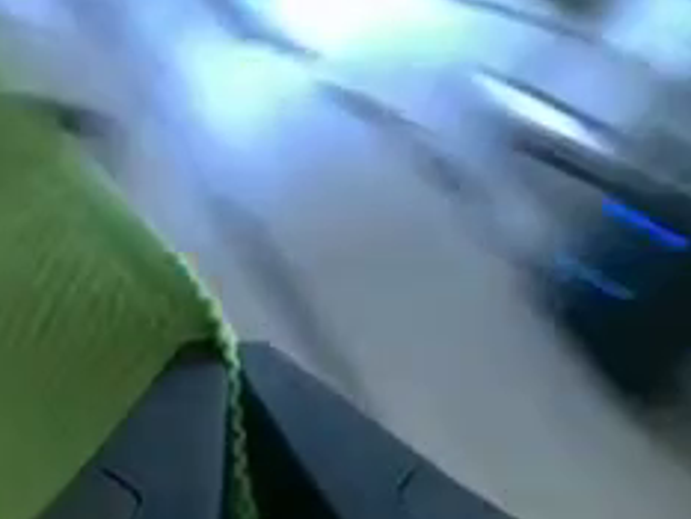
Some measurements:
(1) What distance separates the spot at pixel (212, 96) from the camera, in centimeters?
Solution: 303.5
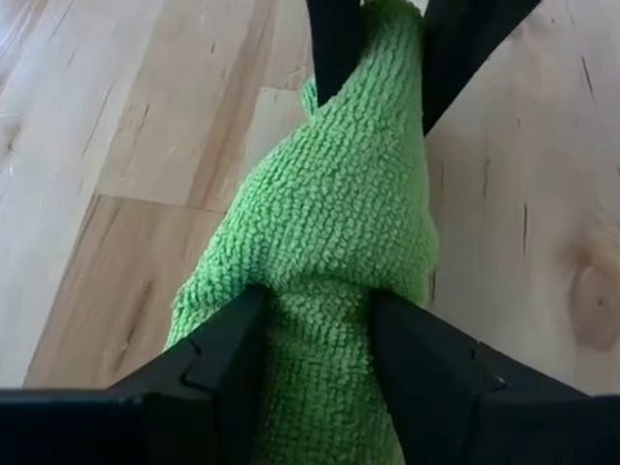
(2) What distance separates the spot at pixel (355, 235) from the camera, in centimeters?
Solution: 10.1
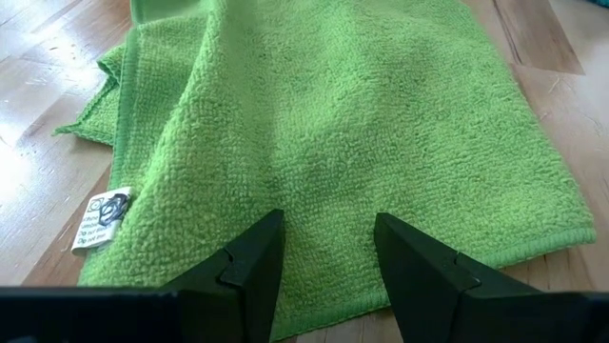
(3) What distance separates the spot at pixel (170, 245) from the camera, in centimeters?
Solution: 9.5
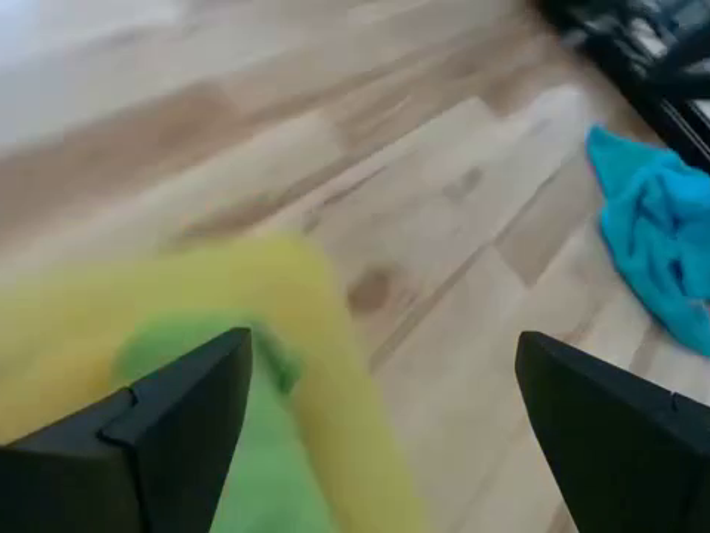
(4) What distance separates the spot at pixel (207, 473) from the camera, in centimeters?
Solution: 8.0
